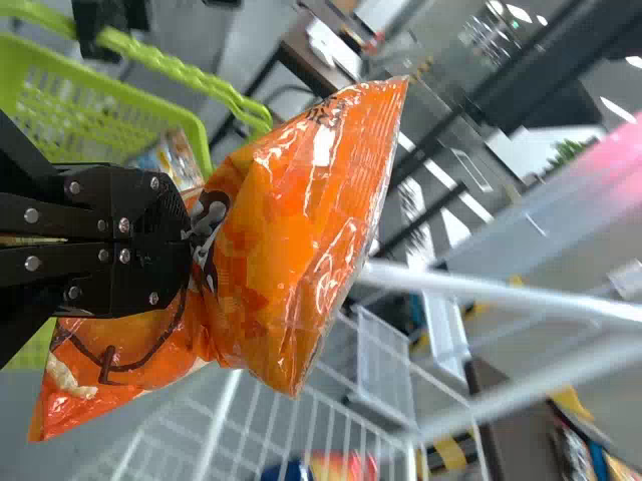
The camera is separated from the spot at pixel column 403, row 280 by 0.35m.
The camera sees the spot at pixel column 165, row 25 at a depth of 1.20m.
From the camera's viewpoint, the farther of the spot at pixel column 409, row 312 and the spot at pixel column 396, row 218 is the spot at pixel column 396, row 218.
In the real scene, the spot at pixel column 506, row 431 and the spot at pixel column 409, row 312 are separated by 1.59m, point to point.
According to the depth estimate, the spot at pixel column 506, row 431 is 1.04m from the camera.
